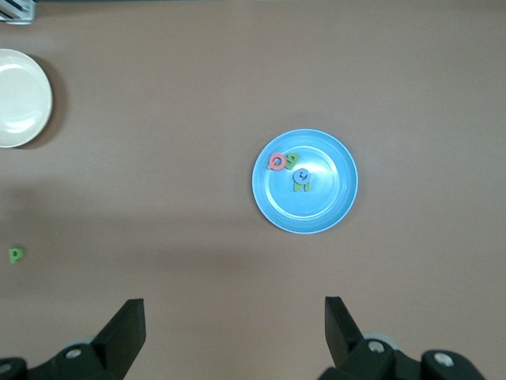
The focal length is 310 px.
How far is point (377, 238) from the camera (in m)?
0.59
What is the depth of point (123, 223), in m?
0.63
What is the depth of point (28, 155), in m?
0.65
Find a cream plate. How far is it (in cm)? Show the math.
Pixel: (25, 87)
Edges: (26, 55), (26, 142)
Size in the image = 142 - 55 = 87 px
Real size ≈ 18.2 cm
Depth = focal length · real size / size in the image = 310 · 18.2 / 87 = 64.9 cm
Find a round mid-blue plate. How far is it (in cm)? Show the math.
Pixel: (304, 181)
Edges: (252, 181), (357, 181)
Size in the image = 357 - 252 = 105 px
Real size ≈ 19.7 cm
Depth = focal length · real size / size in the image = 310 · 19.7 / 105 = 58.2 cm
